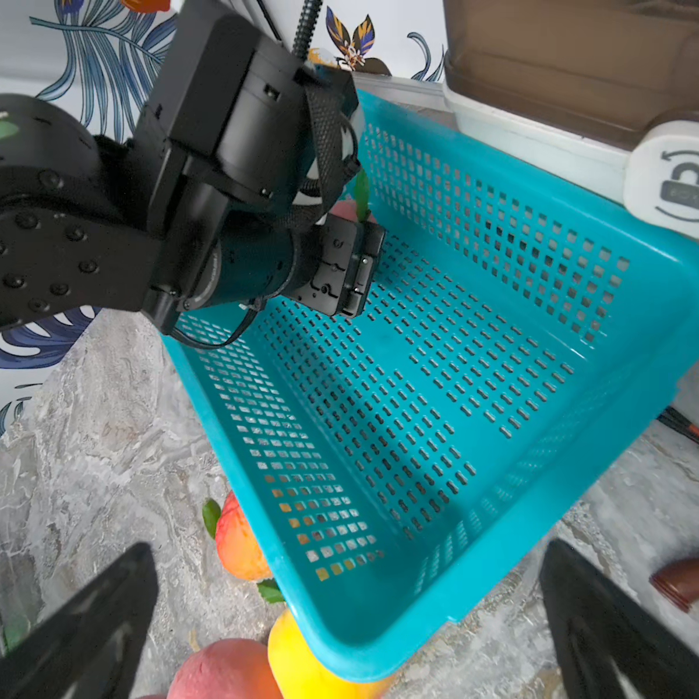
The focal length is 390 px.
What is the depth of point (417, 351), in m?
0.341
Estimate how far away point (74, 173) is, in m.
0.153
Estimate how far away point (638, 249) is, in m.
0.204
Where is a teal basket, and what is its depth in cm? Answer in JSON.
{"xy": [414, 430], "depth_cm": 31.5}
